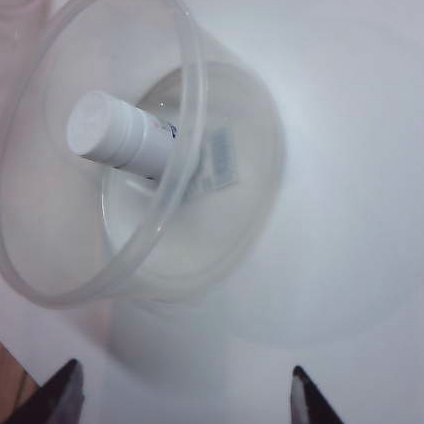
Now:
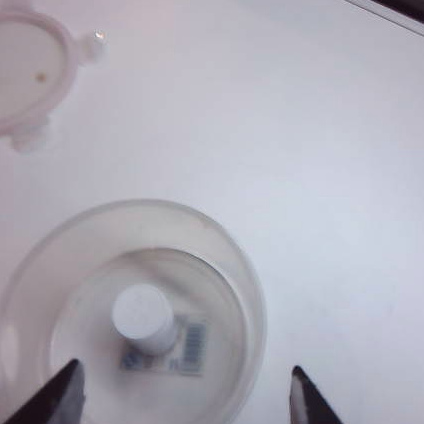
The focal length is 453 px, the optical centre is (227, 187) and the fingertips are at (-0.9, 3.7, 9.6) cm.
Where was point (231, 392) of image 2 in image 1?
[273, 185]
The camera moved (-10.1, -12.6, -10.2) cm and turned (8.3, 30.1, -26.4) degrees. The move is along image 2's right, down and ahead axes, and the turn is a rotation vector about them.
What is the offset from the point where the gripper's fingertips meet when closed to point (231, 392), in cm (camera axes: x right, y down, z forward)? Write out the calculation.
Match in image 1: (273, 185)
Lens distortion: small
With the camera's turn undone = (273, 185) rotated by (-8.3, -30.1, 26.4) degrees = (9, 217)
Parallax in x = 9 - 231 = -222 px
Pixels from centre = 9 - 227 = -218 px
Depth = (focal length * move right - pixels from centre * move ahead) / parallax = (453 * (-10.1) - (-218) * (-10.2)) / (-222) = (-4575.3 - 2223.6) / (-222) = -6798.9 / (-222) = 30.6 cm
Right of the camera ≈ 0.3 cm
Down from the camera ≈ 13.7 cm
From the fingertips = (right, down, depth) - fingertips = (0.3, 13.7, 30.6) - (-0.9, 3.7, 9.6) = (1.2, 10.0, 21.0) cm
Would closing now pinch that exact spot? no
